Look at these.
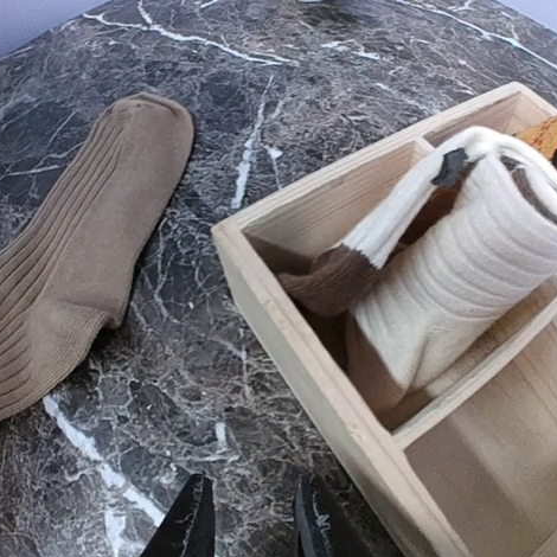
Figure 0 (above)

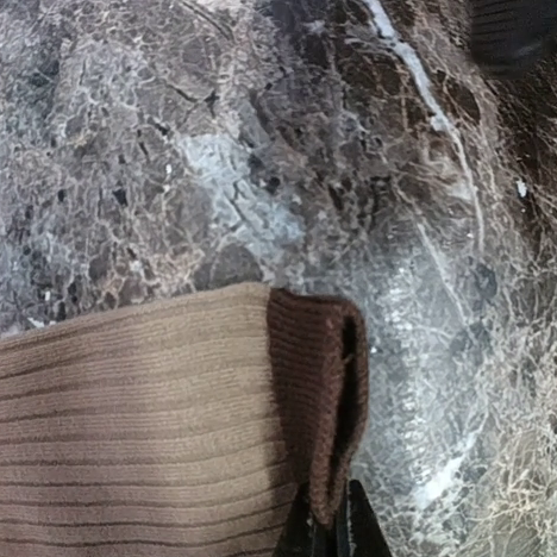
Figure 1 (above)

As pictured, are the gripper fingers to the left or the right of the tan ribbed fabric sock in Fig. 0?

Right

